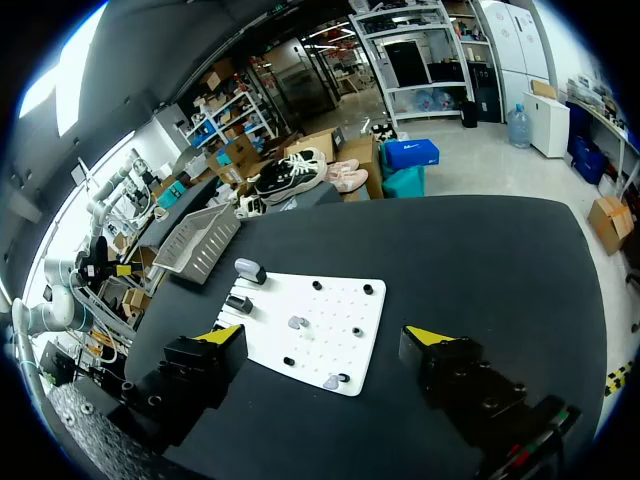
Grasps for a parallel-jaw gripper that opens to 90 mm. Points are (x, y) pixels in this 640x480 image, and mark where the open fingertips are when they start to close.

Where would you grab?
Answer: [[237, 322], [247, 291]]

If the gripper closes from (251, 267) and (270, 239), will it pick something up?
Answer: No

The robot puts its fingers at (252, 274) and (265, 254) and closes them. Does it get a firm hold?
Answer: No

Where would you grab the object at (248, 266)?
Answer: [[246, 284], [261, 264]]

